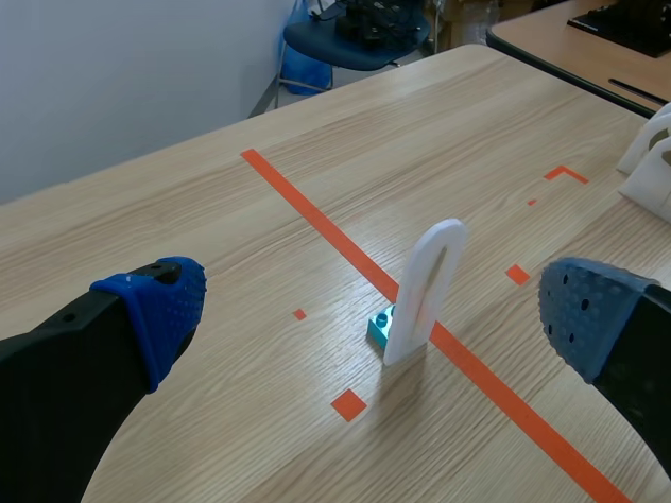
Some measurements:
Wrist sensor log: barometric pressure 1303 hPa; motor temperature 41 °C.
Quick check: how far is the spot at pixel 87,375 from the spot at pixel 306,447 (mm)? 250 millimeters
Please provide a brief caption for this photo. Two gripper fingers above a taped tabletop
Report the point-to-point distance between the spot at pixel 451,132 and the spot located at 427,294. Report lengths in mm. 332 millimeters
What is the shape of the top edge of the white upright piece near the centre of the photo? Rounded, like an arch
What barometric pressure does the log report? 1303 hPa
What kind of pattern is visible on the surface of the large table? Light wood grain
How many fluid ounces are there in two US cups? 16 fluid ounces
